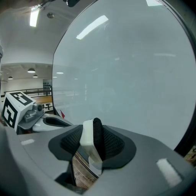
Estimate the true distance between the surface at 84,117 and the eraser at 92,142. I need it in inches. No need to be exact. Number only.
6
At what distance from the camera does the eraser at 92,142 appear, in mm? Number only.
82
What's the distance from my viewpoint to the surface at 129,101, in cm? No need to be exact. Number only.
10
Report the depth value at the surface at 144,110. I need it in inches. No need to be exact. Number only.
3
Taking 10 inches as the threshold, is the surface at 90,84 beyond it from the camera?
no
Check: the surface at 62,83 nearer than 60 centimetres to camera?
yes
